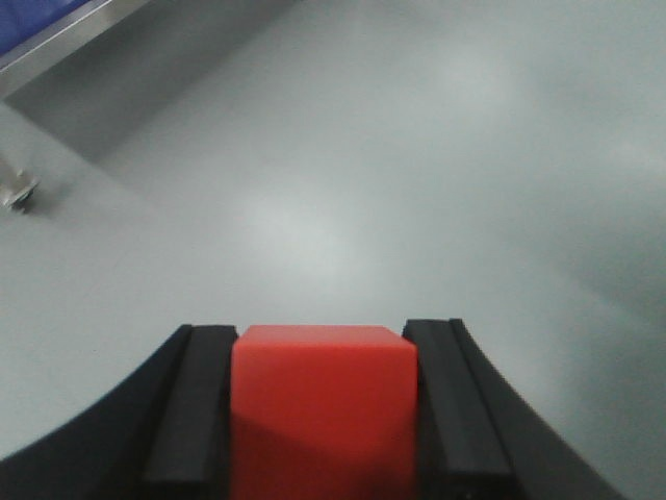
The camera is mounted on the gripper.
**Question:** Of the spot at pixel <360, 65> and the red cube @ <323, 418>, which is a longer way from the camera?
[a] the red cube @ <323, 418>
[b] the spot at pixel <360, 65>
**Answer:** b

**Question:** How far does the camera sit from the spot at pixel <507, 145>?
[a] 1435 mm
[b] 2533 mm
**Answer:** a

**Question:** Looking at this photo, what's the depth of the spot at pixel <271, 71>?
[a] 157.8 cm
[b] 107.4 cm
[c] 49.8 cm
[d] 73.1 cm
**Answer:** a

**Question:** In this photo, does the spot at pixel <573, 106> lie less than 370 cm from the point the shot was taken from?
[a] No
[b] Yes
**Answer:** b

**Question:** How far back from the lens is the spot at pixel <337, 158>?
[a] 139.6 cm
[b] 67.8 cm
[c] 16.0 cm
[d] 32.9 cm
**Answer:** a

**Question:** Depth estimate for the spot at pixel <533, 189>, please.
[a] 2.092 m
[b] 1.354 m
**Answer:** b

